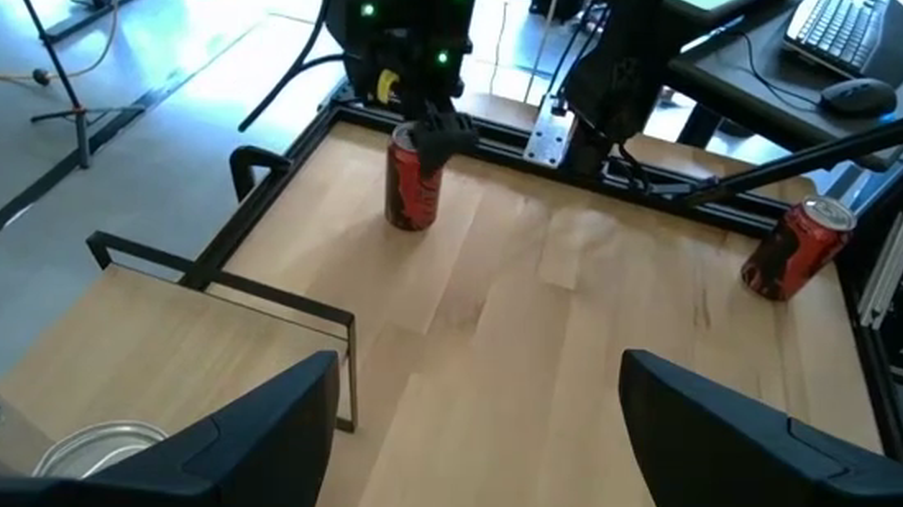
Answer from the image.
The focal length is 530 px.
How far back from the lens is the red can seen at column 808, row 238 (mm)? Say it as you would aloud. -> Five hundred seventy-two millimetres.
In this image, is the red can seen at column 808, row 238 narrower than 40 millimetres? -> No.
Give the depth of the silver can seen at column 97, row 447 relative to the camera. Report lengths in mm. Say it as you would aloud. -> One hundred eighty-nine millimetres.
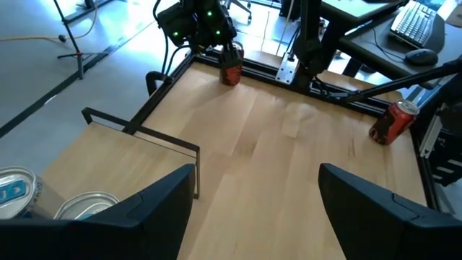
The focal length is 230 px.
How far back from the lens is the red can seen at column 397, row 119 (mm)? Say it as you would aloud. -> Five hundred eighty-one millimetres.
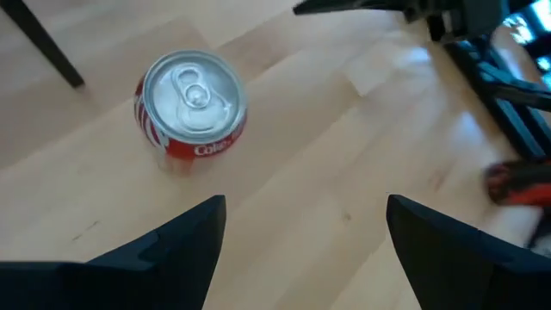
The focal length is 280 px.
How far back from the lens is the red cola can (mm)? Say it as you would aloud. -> One hundred fifty-two millimetres.
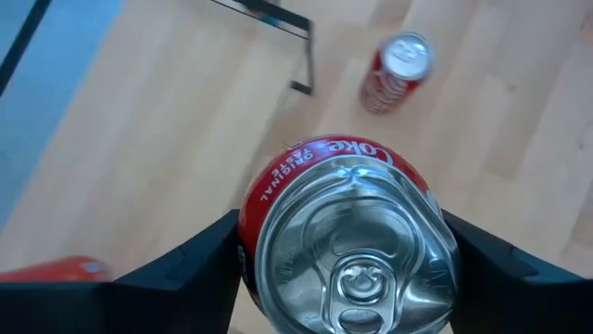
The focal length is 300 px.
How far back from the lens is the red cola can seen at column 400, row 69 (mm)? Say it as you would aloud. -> Three hundred seventeen millimetres.
